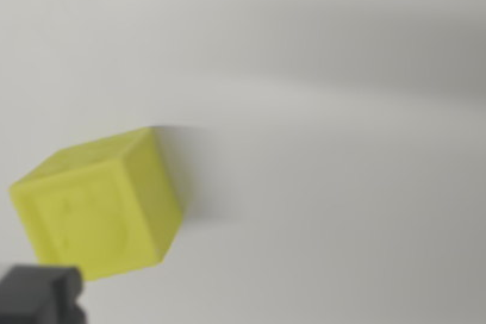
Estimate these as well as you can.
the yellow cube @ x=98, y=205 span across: 7.0 cm
